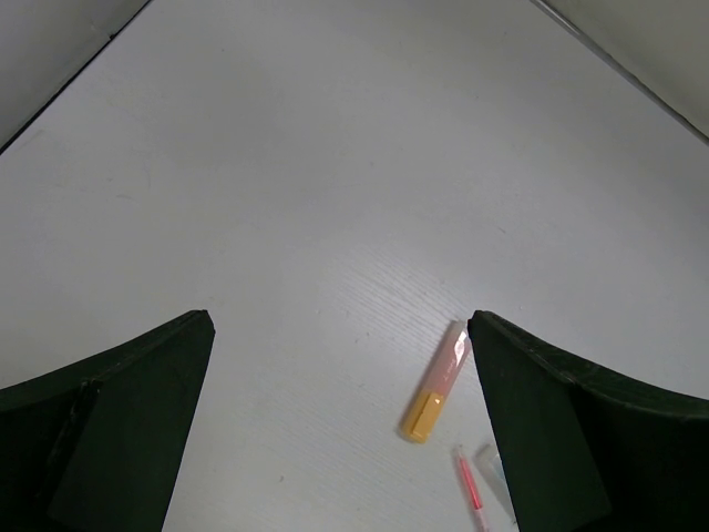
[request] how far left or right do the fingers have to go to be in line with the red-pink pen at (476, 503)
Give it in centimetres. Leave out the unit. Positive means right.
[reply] 11.3
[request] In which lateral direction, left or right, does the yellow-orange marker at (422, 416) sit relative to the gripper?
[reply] right
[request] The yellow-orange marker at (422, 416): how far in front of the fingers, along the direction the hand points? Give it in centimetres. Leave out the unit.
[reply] 5.9
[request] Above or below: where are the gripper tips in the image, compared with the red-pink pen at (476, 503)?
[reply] above
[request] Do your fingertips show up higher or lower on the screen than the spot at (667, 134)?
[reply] lower
